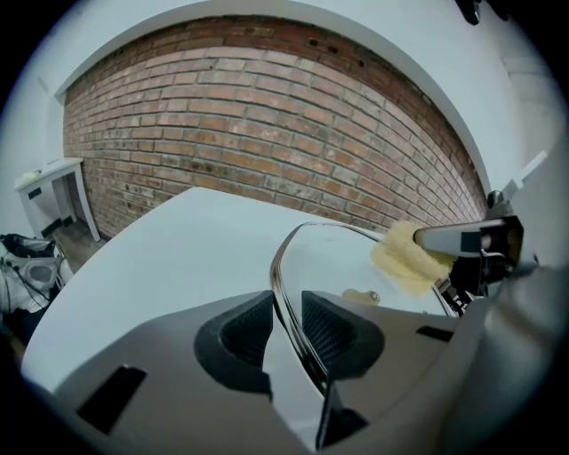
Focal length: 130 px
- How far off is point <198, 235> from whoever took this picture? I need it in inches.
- 8.4 in
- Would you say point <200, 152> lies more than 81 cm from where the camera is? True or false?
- false
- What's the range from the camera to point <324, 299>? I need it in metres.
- 0.091 m
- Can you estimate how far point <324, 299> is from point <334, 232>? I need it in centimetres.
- 31.6 cm
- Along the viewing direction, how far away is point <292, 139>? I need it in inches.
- 16.7 in
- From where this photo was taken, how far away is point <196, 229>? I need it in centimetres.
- 22.3 cm
